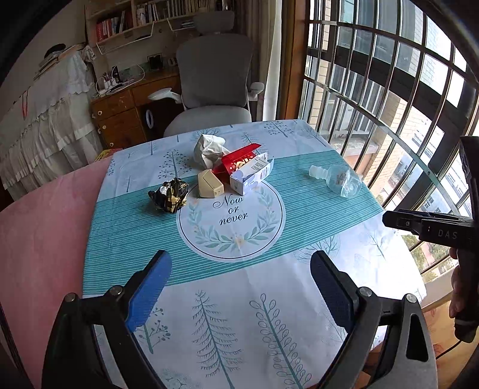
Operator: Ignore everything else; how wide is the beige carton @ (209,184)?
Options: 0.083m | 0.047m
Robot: 0.047m
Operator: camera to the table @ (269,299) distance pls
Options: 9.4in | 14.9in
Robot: 9.4in
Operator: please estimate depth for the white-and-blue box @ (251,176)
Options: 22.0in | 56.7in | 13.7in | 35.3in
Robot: 13.7in
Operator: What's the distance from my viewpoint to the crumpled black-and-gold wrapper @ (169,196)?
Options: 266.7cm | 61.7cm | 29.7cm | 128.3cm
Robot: 29.7cm
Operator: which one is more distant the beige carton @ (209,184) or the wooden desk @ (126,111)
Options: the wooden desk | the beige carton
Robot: the wooden desk
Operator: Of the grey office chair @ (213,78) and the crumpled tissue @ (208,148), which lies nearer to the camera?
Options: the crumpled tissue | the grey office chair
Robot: the crumpled tissue
